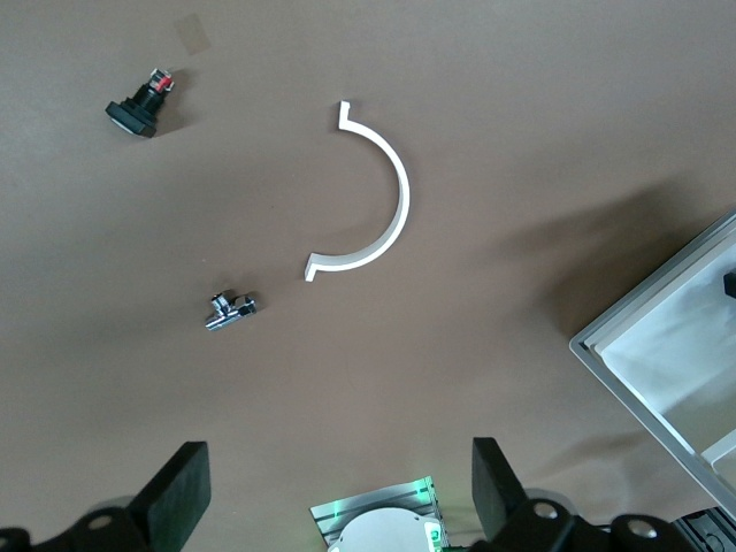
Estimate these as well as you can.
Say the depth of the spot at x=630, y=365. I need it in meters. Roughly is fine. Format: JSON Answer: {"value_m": 0.49}
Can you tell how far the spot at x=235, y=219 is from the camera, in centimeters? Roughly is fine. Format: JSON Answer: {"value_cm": 48}
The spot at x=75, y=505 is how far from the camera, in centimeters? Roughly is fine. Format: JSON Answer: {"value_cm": 63}
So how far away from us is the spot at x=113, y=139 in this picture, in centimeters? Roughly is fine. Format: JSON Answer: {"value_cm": 44}
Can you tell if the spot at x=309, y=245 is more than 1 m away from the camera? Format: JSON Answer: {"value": false}
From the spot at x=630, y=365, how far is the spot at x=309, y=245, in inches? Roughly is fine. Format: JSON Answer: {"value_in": 15}
